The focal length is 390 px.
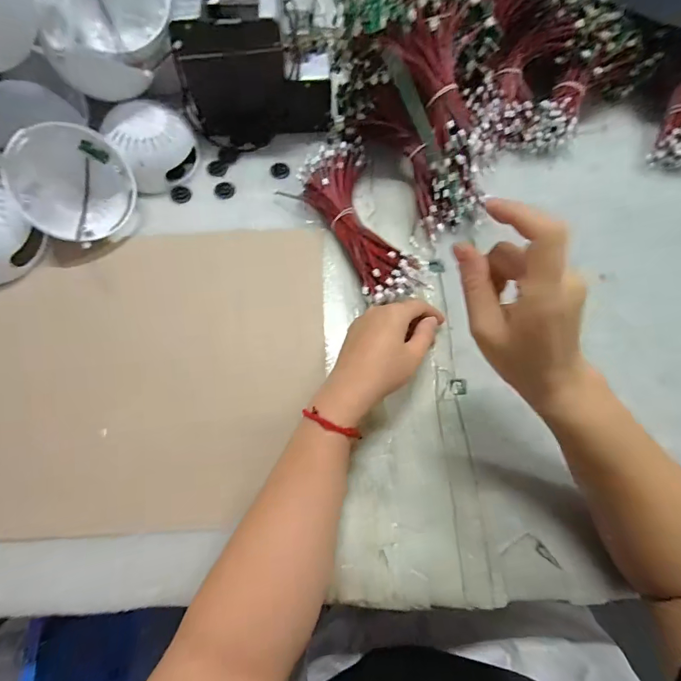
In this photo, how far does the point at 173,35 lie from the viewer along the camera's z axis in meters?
0.401

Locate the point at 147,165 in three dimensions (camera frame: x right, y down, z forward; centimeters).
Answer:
(-22.4, -20.3, 44.8)

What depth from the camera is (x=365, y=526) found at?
35.9cm

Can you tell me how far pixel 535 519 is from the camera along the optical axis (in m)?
0.363

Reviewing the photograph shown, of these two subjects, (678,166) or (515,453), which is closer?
(515,453)

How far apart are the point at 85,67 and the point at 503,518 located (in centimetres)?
60.5

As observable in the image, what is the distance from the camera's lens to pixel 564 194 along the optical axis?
512 millimetres

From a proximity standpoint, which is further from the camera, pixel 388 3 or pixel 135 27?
pixel 135 27

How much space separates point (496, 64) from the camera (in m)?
0.496

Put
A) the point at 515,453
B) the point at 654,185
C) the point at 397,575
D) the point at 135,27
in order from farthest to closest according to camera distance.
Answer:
1. the point at 654,185
2. the point at 135,27
3. the point at 515,453
4. the point at 397,575

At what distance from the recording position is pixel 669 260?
46.3 cm

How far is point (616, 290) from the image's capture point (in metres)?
0.476

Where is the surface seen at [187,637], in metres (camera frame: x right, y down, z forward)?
(-0.111, 0.215, 0.283)

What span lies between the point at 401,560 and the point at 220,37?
0.550m

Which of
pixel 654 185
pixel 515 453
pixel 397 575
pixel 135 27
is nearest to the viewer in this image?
pixel 397 575

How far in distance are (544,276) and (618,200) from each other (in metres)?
0.390

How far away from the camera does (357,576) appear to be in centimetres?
34.8

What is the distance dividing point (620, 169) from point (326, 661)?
76.1 cm

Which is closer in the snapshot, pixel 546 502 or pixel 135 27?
pixel 546 502

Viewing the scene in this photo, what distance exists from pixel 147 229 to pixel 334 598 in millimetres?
442

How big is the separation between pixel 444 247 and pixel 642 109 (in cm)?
37.7

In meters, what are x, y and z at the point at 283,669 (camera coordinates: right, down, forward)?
(-0.043, 0.250, 0.297)

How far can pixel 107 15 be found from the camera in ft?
1.397
